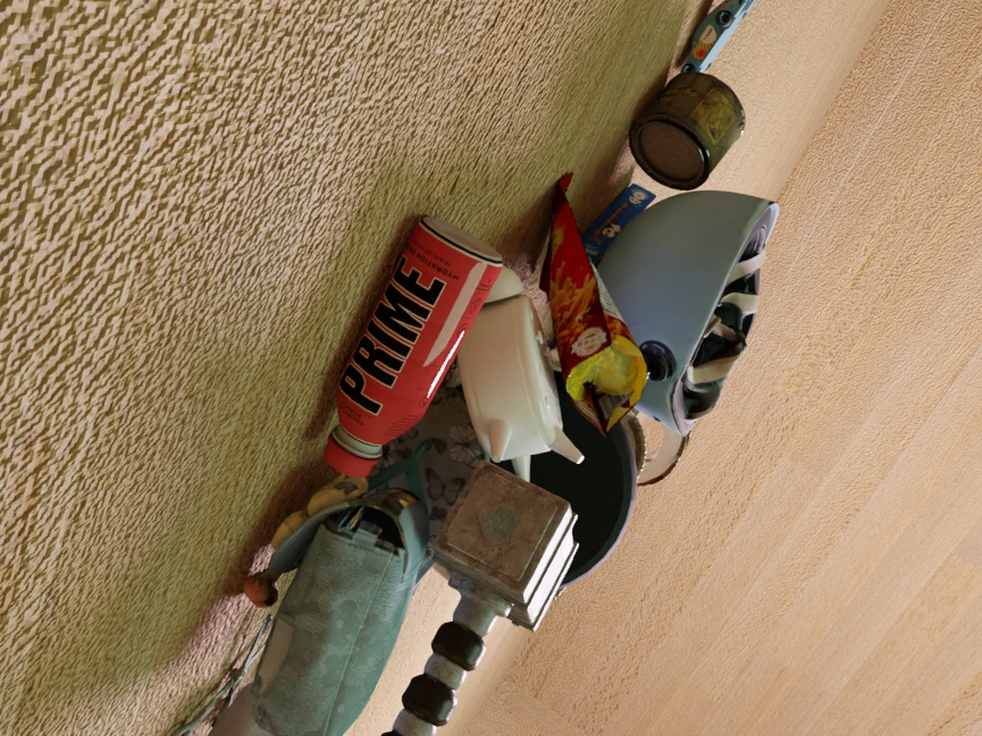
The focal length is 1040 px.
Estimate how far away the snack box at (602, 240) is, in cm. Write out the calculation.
Opposite edges: (542, 289), (648, 190)
True size ≈ 15.6 cm
Size in the image = √((648 − 542)² + (289 − 190)²) = 145 px
Distance from the camera = focal length × true size ÷ size in the image = 1040 × 15.6 ÷ 145 = 111.9 cm
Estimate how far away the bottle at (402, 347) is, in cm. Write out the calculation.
Opposite edges: (465, 232), (342, 473)
True size ≈ 17.8 cm
Size in the image = √((465 − 342)² + (473 − 232)²) = 271 px
Distance from the camera = focal length × true size ÷ size in the image = 1040 × 17.8 ÷ 271 = 68.3 cm
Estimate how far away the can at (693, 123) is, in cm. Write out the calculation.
Opposite edges: (723, 82), (649, 176)
True size ≈ 11.7 cm
Size in the image = √((723 − 649)² + (176 − 82)²) = 120 px
Distance from the camera = focal length × true size ÷ size in the image = 1040 × 11.7 ÷ 120 = 101.4 cm
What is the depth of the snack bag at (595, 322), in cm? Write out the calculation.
Opposite edges: (555, 184), (639, 399)
True size ≈ 19.6 cm
Size in the image = √((639 − 555)² + (399 − 184)²) = 231 px
Distance from the camera = focal length × true size ÷ size in the image = 1040 × 19.6 ÷ 231 = 88.2 cm
